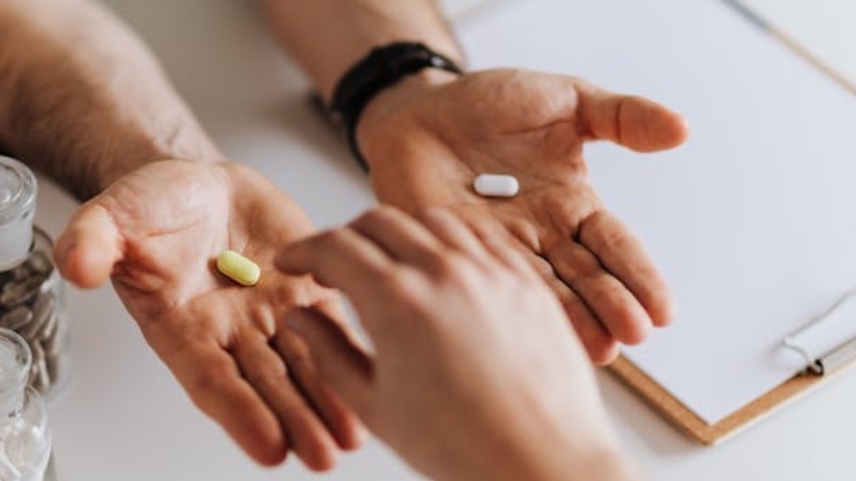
Weighing the black wristwatch against the spot at <159, 255> for camera distance, the nearer is the spot at <159, 255>.
When the spot at <560, 196> and the spot at <506, 270> are compared by distance to the camera, the closer is the spot at <506, 270>.
The glass jar at pixel <0, 263> lies at roughly 90.7 centimeters from the camera.
distance from the black wristwatch at pixel <378, 80> to the glass jar at pixel <0, 263> is roughly 27.7 centimeters
The spot at <506, 270> and the spot at <159, 255> sit about 16.4 centimeters from each other.
